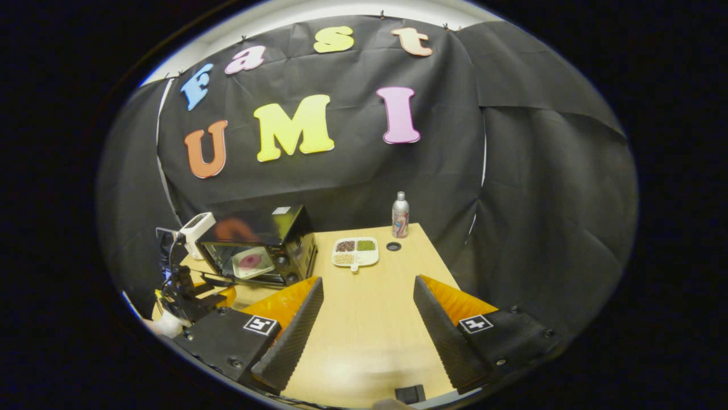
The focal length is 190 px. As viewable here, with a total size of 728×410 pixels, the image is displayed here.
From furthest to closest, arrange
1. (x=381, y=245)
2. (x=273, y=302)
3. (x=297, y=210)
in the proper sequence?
(x=381, y=245) → (x=297, y=210) → (x=273, y=302)

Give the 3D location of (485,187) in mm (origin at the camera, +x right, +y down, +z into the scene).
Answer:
(619, -128, 779)

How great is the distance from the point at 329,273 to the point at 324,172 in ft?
1.57

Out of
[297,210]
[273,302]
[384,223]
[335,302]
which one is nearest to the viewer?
[273,302]

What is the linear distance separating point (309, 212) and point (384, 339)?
69.0cm

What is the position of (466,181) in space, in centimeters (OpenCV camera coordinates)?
(51.2, -16.2, 80.9)

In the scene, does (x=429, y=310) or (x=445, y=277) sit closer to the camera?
(x=429, y=310)

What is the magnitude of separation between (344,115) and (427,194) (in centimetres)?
55.4

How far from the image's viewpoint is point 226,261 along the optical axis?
0.48 meters

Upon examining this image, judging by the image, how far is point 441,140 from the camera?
28.41 inches

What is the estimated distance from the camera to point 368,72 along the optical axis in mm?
579

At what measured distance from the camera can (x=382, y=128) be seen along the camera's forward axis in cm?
70.0

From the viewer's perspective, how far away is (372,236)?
2.328ft

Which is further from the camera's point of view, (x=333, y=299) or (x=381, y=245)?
(x=381, y=245)

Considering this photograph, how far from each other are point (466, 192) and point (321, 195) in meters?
0.72

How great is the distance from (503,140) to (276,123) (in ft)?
3.33

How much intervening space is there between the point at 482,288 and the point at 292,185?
122.5 cm

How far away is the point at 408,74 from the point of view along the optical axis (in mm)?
583

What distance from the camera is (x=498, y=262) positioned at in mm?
720

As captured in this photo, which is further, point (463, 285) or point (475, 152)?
point (463, 285)

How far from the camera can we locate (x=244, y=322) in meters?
0.06

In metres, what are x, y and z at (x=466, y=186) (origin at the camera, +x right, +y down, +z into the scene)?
(0.518, -0.134, 0.821)

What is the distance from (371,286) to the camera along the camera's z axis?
1.524ft
